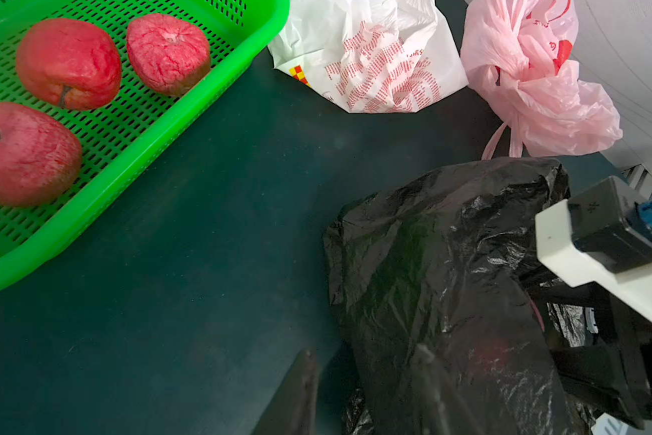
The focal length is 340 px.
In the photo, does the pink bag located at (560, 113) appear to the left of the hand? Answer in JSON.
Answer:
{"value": false}
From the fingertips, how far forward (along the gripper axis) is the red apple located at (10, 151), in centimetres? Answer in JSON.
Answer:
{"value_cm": 16.4}
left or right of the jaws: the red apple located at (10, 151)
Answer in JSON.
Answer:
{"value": "left"}
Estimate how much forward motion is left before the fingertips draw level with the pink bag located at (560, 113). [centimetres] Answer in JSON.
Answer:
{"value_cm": 29.7}
